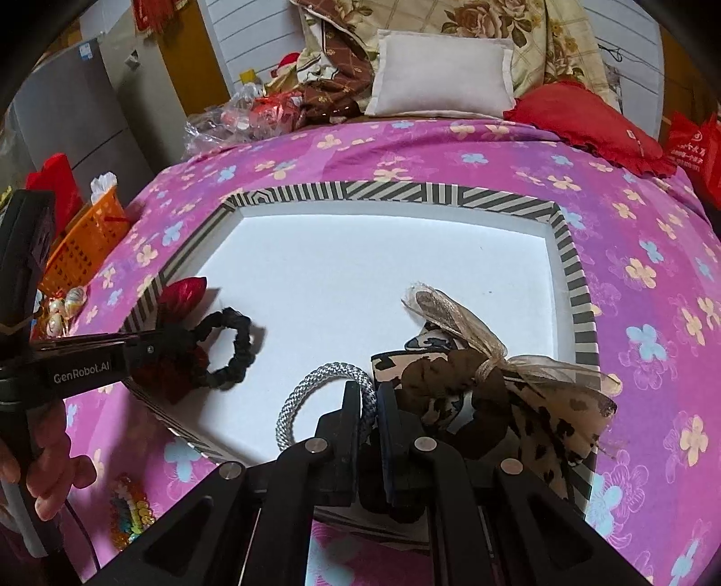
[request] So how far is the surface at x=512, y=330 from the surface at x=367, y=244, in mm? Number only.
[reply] 129
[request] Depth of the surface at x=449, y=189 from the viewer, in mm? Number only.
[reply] 195
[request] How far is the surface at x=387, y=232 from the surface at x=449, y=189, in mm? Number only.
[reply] 64
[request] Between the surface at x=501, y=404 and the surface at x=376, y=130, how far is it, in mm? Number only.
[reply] 465
